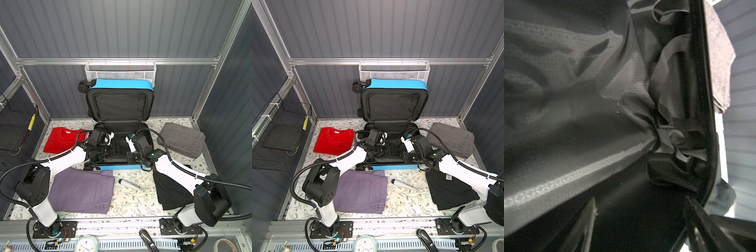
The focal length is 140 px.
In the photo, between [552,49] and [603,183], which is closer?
[552,49]

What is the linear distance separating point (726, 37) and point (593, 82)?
47.6cm

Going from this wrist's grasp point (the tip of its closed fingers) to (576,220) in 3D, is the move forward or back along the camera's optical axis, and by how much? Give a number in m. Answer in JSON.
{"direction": "back", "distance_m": 0.019}

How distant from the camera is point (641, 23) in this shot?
0.206 metres

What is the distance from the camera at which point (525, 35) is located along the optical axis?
13.0 cm

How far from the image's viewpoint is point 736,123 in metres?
0.535

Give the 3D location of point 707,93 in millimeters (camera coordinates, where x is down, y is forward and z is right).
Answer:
(-48, 213, 122)

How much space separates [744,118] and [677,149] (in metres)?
0.452

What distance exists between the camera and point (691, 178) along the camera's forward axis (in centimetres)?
22.5

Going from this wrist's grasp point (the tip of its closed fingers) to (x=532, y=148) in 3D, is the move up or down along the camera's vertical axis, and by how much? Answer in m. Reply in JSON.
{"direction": "up", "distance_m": 0.031}

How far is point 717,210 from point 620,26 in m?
0.465

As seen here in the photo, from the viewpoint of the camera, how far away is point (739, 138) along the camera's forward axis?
53.6 cm

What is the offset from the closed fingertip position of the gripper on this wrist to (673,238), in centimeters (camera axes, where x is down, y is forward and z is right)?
(6.0, 5.1, 4.0)

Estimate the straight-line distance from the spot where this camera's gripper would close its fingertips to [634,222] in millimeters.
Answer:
97

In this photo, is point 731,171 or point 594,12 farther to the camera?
point 731,171

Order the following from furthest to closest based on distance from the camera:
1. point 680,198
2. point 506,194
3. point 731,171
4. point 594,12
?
point 731,171 > point 680,198 > point 594,12 > point 506,194

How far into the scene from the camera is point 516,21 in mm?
125

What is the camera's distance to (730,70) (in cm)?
52.1

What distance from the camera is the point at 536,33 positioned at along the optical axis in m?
0.134

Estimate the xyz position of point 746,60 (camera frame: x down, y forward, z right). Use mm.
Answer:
(-220, 479, 419)

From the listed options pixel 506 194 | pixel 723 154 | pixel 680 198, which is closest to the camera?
pixel 506 194

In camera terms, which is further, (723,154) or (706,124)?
(723,154)

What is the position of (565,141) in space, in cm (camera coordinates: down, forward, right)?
(1.6, 15.9, -6.9)

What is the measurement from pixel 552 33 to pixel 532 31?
0.016 metres

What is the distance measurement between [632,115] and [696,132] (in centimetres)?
11.3

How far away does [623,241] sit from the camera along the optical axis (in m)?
0.150

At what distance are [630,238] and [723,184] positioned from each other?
40.6 cm
